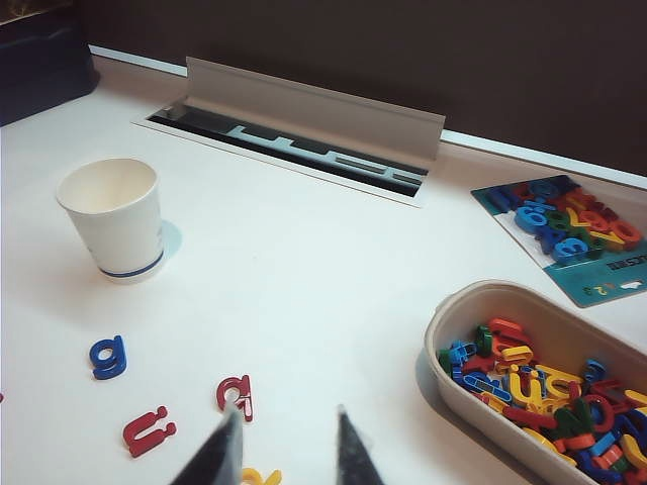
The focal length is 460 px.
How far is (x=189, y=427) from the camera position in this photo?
0.299 meters

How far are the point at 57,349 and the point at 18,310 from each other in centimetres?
5.7

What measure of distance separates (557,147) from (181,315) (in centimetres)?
45.3

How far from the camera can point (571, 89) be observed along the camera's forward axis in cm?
49.3

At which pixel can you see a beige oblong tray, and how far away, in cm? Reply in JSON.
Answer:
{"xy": [445, 340], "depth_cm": 32.6}

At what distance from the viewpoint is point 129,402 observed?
0.310m

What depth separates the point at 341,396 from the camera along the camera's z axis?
0.320 m

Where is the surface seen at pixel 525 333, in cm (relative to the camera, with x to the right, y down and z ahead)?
(14.5, 6.9, 34.3)

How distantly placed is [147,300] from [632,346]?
14.00 inches

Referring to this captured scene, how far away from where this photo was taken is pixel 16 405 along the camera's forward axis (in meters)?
0.305

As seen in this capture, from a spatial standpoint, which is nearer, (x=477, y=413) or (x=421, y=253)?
(x=477, y=413)

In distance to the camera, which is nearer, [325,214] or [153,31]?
[325,214]

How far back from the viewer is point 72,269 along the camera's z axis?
40.0 cm

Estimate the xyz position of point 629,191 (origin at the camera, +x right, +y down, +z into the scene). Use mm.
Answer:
(344, -57, 529)

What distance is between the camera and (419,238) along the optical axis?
450 mm

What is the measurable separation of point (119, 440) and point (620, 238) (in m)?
0.459

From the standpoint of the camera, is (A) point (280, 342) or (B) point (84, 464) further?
(A) point (280, 342)

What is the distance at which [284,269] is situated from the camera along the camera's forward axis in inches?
16.18
